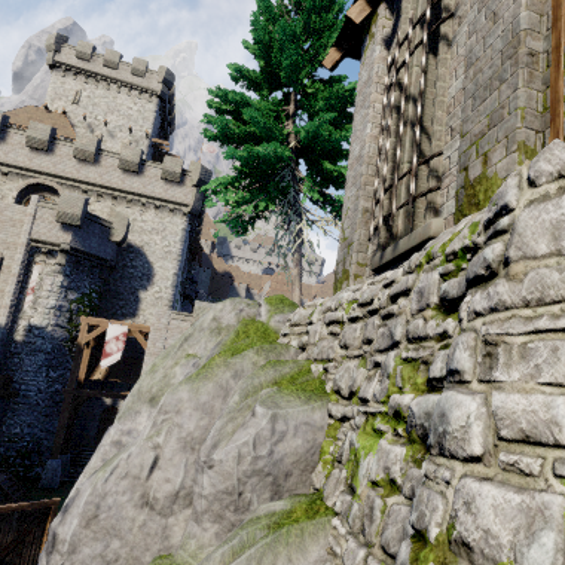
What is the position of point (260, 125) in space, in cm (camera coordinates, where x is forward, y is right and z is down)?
(1345, -47, -426)

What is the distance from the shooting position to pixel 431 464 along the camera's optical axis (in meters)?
2.31

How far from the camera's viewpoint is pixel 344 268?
7671 millimetres

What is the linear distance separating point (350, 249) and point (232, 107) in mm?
8922

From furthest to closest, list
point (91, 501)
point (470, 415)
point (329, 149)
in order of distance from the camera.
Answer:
point (329, 149)
point (91, 501)
point (470, 415)

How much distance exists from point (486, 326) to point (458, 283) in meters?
0.97

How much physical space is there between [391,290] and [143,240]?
35.5 metres

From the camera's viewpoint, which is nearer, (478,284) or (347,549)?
(478,284)

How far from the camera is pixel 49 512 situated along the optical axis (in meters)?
13.9

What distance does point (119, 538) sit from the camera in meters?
5.76

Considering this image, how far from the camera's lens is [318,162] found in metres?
14.7

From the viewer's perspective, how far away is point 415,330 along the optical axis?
378 cm

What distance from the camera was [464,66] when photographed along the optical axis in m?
4.76

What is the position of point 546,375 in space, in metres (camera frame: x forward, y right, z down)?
(1.87, 1.13, 0.40)

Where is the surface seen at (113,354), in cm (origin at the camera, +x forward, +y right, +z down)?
(3078, -991, 445)

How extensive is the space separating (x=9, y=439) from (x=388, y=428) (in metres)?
32.4

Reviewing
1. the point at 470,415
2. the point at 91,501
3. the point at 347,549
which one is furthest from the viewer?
the point at 91,501

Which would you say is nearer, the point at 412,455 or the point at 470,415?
the point at 470,415

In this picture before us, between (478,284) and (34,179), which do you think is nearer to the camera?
(478,284)

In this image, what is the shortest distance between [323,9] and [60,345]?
26477 millimetres

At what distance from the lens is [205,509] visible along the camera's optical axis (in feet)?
17.0

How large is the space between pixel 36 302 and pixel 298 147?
2383 cm

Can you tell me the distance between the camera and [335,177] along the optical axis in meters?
15.0
